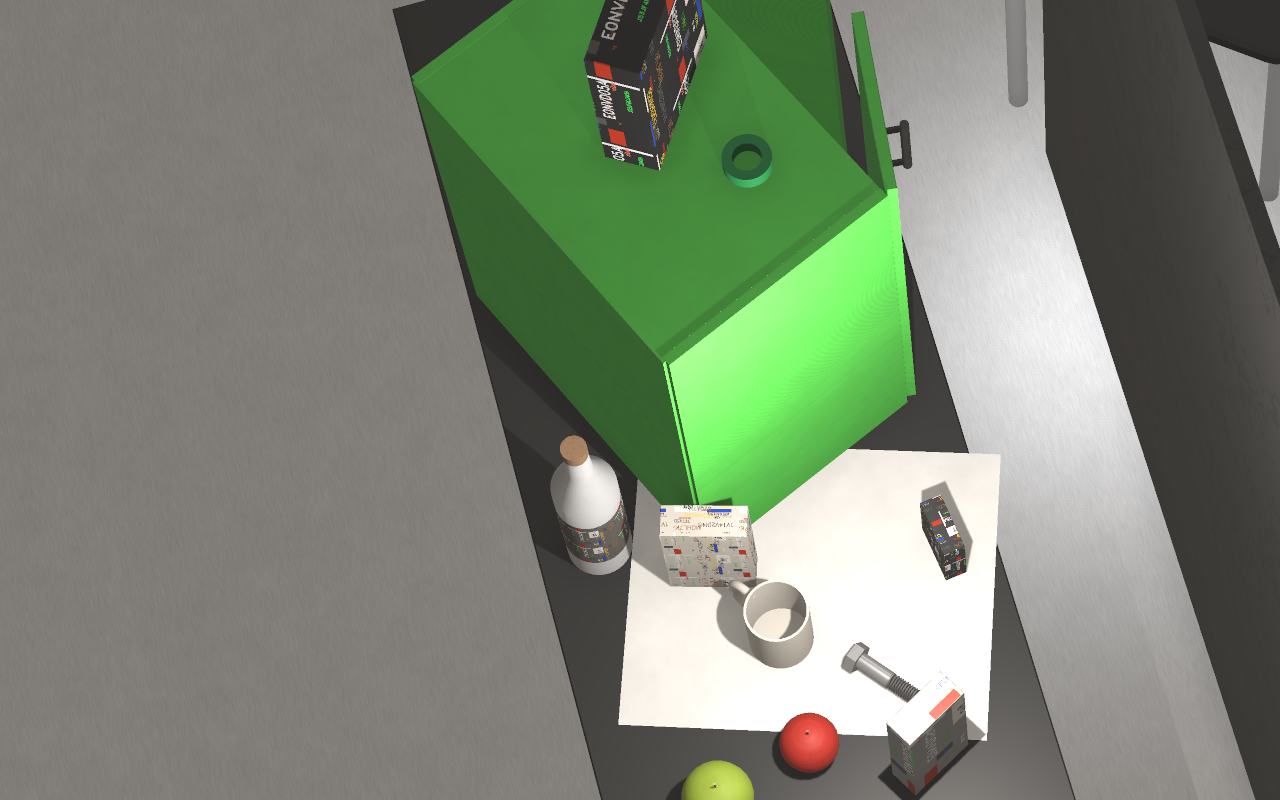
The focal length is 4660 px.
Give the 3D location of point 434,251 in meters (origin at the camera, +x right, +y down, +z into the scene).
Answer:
(-0.291, -0.210, 6.602)

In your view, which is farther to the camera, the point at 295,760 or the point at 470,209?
the point at 295,760

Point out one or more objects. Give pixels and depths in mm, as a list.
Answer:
- box [943,537]: 5285 mm
- bolt [877,671]: 5294 mm

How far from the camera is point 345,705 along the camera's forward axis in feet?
20.849

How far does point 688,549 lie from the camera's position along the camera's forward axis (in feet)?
17.272

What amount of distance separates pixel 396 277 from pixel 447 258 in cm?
7.7

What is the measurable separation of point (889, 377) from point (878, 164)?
0.445m

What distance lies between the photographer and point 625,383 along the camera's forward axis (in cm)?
511.5

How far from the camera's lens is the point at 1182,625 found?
629.1 centimetres

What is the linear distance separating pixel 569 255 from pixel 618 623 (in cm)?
60.9

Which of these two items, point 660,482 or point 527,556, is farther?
point 527,556

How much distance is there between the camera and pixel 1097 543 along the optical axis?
6.347m

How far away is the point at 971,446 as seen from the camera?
21.053 feet

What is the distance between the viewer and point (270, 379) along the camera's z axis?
6.550 meters

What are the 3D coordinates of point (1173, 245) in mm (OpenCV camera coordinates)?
(633, -183, 5532)

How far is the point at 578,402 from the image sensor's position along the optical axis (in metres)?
5.438

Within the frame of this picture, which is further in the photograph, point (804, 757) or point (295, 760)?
point (295, 760)

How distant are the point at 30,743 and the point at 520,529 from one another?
2.399ft
